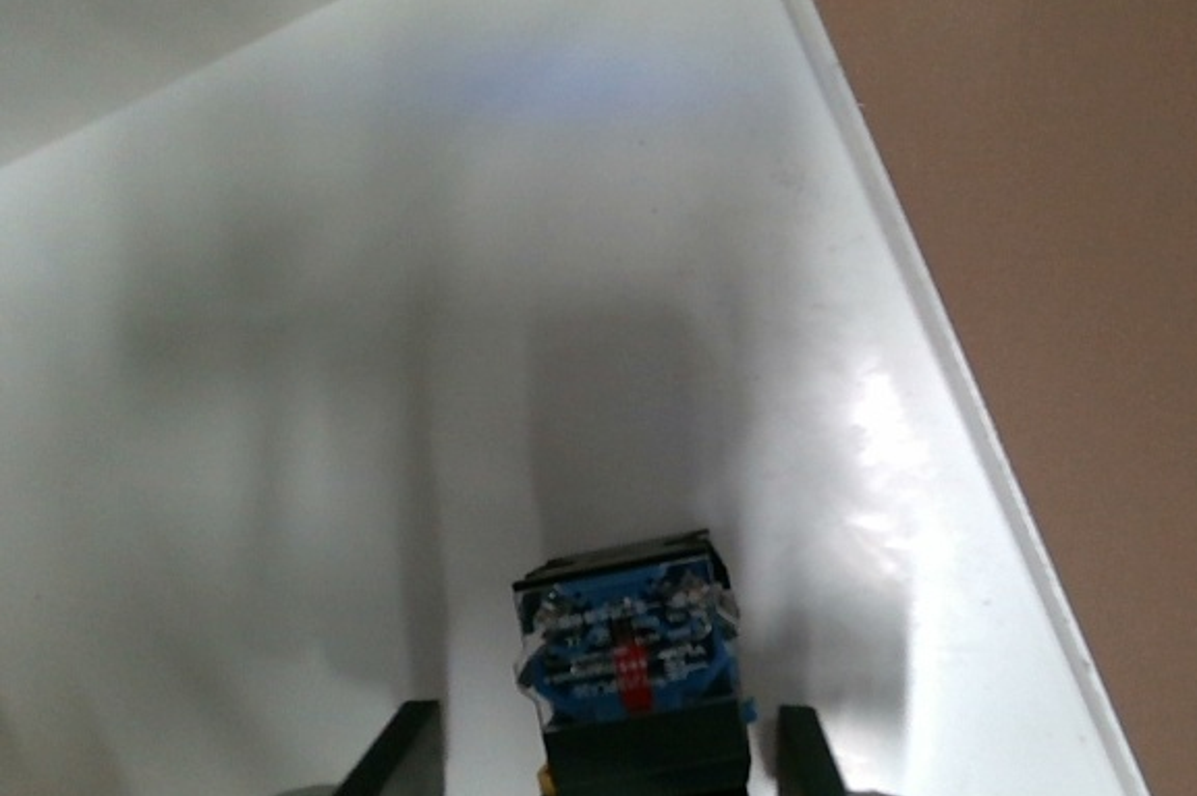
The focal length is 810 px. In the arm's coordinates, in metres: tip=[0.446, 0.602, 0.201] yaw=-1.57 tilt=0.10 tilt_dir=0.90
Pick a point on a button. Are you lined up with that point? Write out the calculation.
Button: at (627, 674)
Going straight down, the gripper lands at: (616, 742)
Gap right in the image: about 0.007 m
Gap up in the image: about 0.025 m
Image right, in the arm's axes = (cos(yaw), sin(yaw)) = (cos(-1.57), sin(-1.57)) = (0.001, -1.000)
Image up, in the arm's axes = (-sin(yaw), cos(yaw)) = (1.000, 0.001)
Move = gap right * image right + gap up * image up = 0.007 * (0.001, -1.000) + 0.025 * (1.000, 0.001) = (0.025, -0.007) m
Target = tip + move = (0.446, 0.602) + (0.025, -0.007) = (0.471, 0.595) m
Distance to move = sqrt(0.025^2 + (-0.007)^2) = 0.026 m
Lined up (within 0.02 m)? 0.026 >= 0.02, so no
